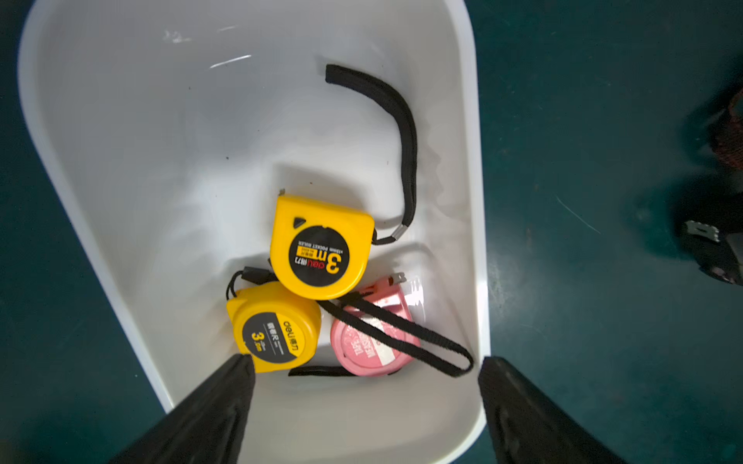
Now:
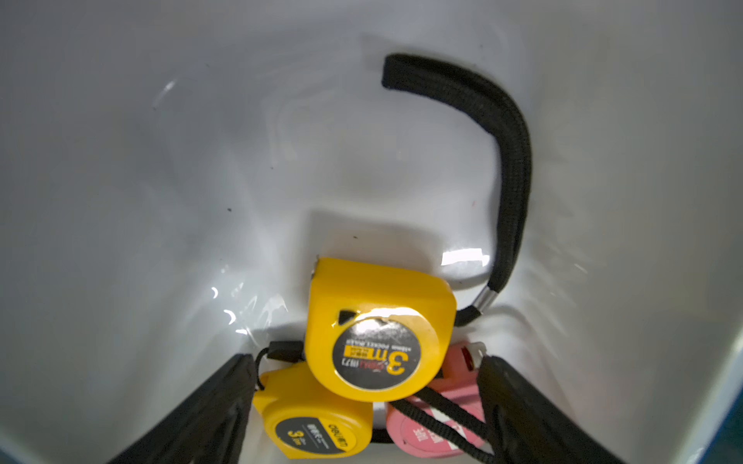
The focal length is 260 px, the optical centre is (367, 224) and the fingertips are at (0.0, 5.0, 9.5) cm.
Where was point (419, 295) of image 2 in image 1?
[349, 212]
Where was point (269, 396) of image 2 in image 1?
[239, 300]
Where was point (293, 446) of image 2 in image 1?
[255, 352]
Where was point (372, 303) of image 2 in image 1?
[316, 213]
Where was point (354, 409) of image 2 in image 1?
[304, 308]
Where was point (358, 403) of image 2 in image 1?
[307, 302]
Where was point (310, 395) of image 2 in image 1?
[270, 295]
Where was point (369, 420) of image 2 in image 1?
[315, 325]
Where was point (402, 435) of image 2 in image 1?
[342, 349]
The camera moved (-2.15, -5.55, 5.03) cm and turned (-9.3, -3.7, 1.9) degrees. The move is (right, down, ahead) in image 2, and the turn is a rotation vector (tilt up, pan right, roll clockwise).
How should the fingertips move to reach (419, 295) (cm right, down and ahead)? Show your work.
In image 1: (349, 212)
Lens distortion: small
Without the rotation = (349, 212) rotated by (9.3, 3.7, -1.9) degrees = (365, 169)
Parallax in y = 169 − 295 = -126 px
Pixels from centre = 169 − 224 = -55 px
Depth = (focal length × move down − pixels from centre × move ahead) ÷ parallax = (260 × (-5.55) − (-55) × 5.03) ÷ (-126) = (-1443 − (-276.65)) ÷ (-126) = -1166.35 ÷ (-126) = 9.3 cm
Right of the camera ≈ 1.8 cm
Down from the camera ≈ 2.3 cm
From the fingertips = (right, down, depth) − fingertips = (1.8, 2.3, 9.3) − (0.0, 5.0, 9.5) = (1.8, -2.7, -0.2) cm
Between the fingers? no
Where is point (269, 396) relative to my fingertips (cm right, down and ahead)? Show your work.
In image 1: (239, 300)
Lens distortion: small
Without the rotation = (239, 300) rotated by (9.3, 3.7, -1.9) degrees = (265, 258)
Parallax in y = 258 − 396 = -138 px
Pixels from centre = 258 − 224 = 34 px
Depth = (focal length × move down − pixels from centre × move ahead) ÷ parallax = (260 × (-5.55) − 34 × 5.03) ÷ (-138) = (-1443 − 171.02) ÷ (-138) = -1614.02 ÷ (-138) = 11.7 cm
Right of the camera ≈ -4.4 cm
Down from the camera ≈ 7.3 cm
From the fingertips = (right, down, depth) − fingertips = (-4.4, 7.3, 11.7) − (0.0, 5.0, 9.5) = (-4.4, 2.3, 2.2) cm
Between the fingers? no
